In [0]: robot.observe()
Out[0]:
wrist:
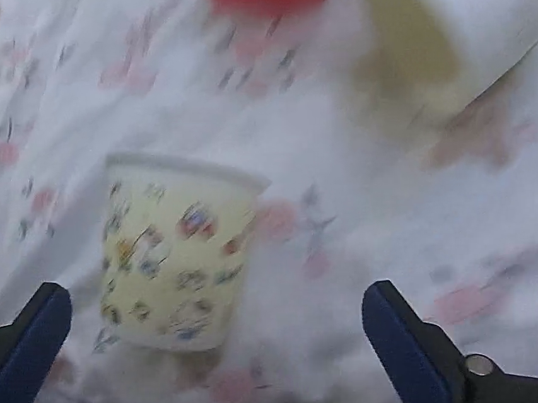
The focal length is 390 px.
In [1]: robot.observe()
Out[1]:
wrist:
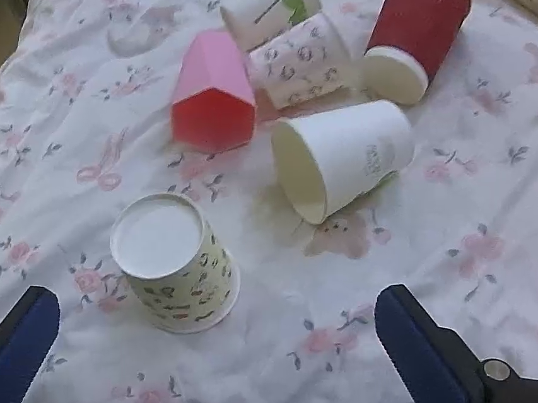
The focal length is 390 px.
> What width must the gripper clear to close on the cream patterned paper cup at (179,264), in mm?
55
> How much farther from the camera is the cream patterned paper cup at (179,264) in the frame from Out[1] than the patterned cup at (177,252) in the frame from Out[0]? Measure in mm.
57
